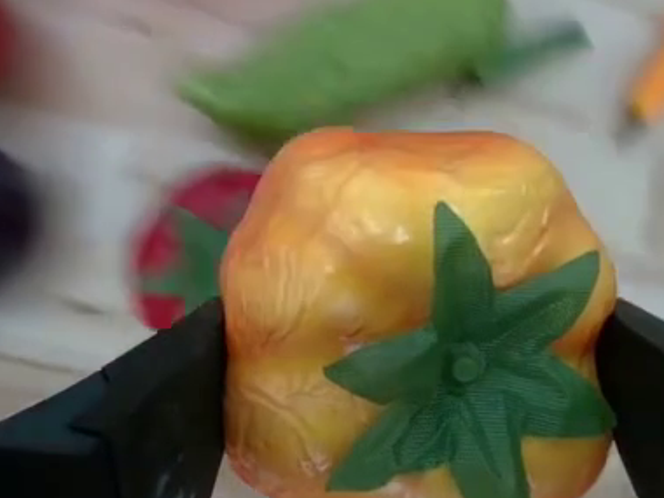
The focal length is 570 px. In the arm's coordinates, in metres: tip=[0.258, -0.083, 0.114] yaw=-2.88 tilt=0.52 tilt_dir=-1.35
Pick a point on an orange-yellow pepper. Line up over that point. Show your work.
Orange-yellow pepper: pixel (327, 276)
Spot straight below the gripper: (417, 323)
Offset right in the picture ≈ -0.017 m
Offset up in the picture ≈ 0.008 m
Picture right, in the arm's axes = (cos(yaw), sin(yaw)) = (cos(-2.88), sin(-2.88)) = (-0.966, -0.259)
Picture up, in the arm's axes = (-sin(yaw), cos(yaw)) = (0.259, -0.966)
Move = offset right * picture right + offset up * picture up = -0.017 * (-0.966, -0.259) + 0.008 * (0.259, -0.966) = (0.018, -0.003) m
Target = tip + move = (0.258, -0.083) + (0.018, -0.003) = (0.276, -0.086) m
Distance to move = sqrt(0.018^2 + (-0.003)^2) = 0.018 m
Already lined up (within 0.02 m)? 0.018 < 0.02, so yes
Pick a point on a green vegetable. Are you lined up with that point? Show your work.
Green vegetable: pixel (401, 39)
Spot straight below the gripper: (417, 323)
Offset right in the picture ≈ 0.005 m (as if seen from straight overhead; perspective puts the point's pixel left of the landing spot)
Offset up in the picture ≈ 0.098 m
Picture right, in the arm's axes = (cos(yaw), sin(yaw)) = (cos(-2.88), sin(-2.88)) = (-0.966, -0.259)
Picture up, in the arm's axes = (-sin(yaw), cos(yaw)) = (0.259, -0.966)
Move = offset right * picture right + offset up * picture up = 0.005 * (-0.966, -0.259) + 0.098 * (0.259, -0.966) = (0.021, -0.096) m
Target = tip + move = (0.258, -0.083) + (0.021, -0.096) = (0.279, -0.179) m
Distance to move = sqrt(0.021^2 + (-0.096)^2) = 0.098 m
Lined up (within 0.02 m)? 0.098 >= 0.02, so no
